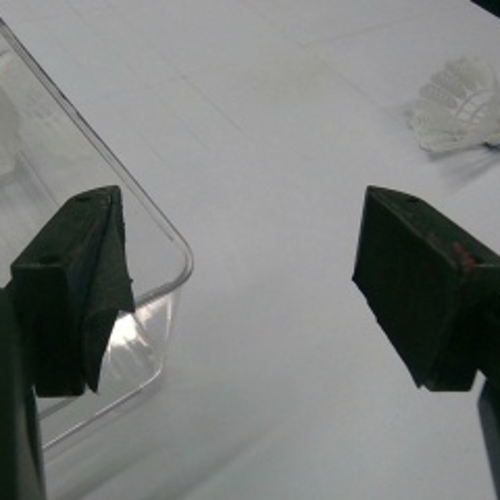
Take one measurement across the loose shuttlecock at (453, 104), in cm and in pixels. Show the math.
Actual span ~ 6.1 cm
Endpoints: (436, 72), (477, 147)
Span in pixels = sqrt((477 - 436)**2 + (147 - 72)**2) = 85 px
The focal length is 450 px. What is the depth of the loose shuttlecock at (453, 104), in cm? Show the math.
Depth = focal length * actual span / span in pixels = 450 * 6.1 / 85 = 32.3 cm
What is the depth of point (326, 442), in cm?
17.7
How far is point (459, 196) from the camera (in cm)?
29.1
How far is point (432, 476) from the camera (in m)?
0.177
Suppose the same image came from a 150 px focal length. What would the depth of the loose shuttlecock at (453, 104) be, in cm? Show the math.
Depth = focal length * actual span / span in pixels = 150 * 6.1 / 85 = 10.8 cm
